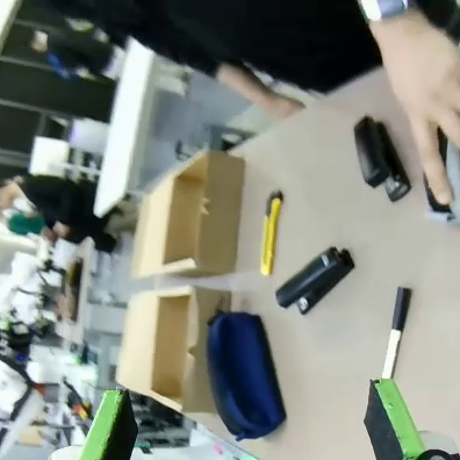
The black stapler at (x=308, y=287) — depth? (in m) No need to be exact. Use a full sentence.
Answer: The distance from the camera to the black stapler at (x=308, y=287) is 0.57 metres.
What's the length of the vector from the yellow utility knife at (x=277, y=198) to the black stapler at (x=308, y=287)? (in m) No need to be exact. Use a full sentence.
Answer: The segment joining the yellow utility knife at (x=277, y=198) and the black stapler at (x=308, y=287) has a length of 0.21 metres.
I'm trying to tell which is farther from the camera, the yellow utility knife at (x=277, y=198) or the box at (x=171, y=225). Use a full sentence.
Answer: Looking at the yellow utility knife at (x=277, y=198) and the box at (x=171, y=225), the one further back is the box.
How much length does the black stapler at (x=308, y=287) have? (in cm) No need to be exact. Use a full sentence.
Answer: In the real world, the longest dimension of the black stapler at (x=308, y=287) is about 12 centimetres.
